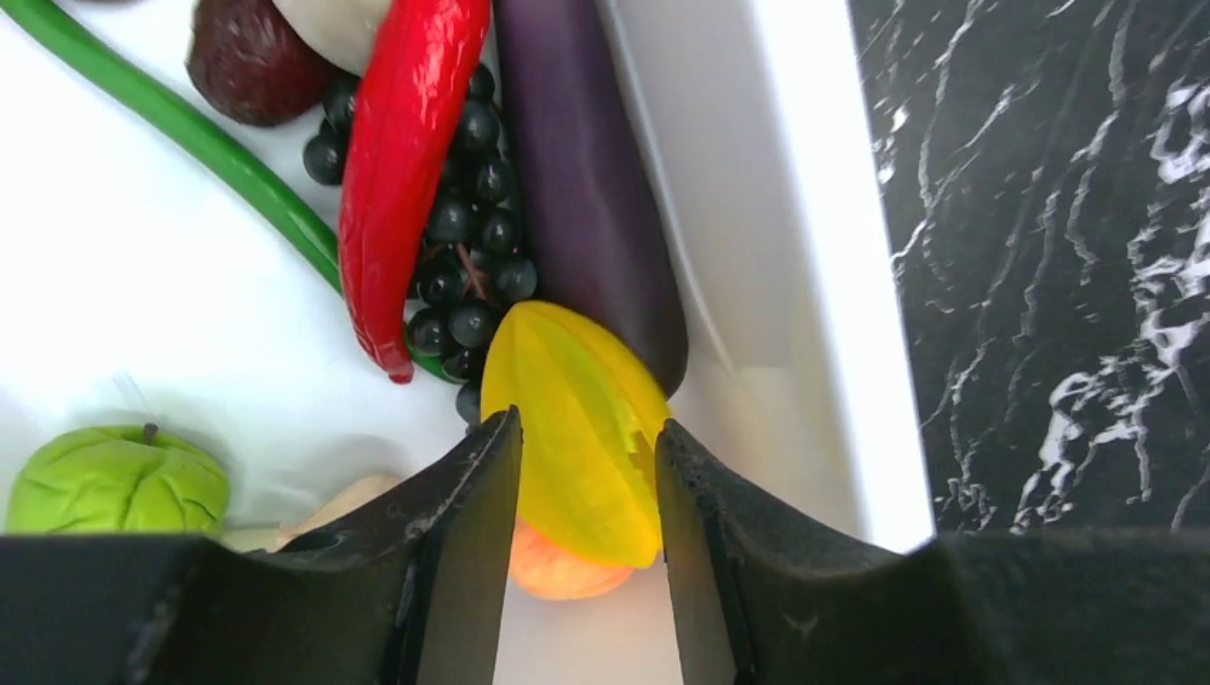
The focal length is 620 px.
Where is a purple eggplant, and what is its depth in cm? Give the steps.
Pixel: (598, 249)
Edge pixels: (525, 212), (648, 182)
Span in the image = √((648 - 525)² + (212 - 182)²) = 127 px
True span ≈ 4.5 cm
Distance from the camera = focal length · true span / span in the image = 620 · 4.5 / 127 = 22.0 cm
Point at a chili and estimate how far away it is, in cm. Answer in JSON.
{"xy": [430, 39], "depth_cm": 17.7}
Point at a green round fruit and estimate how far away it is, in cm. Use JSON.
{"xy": [114, 478], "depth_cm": 21.2}
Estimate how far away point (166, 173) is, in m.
0.235
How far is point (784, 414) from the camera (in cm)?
16.5
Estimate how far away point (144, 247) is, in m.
0.242
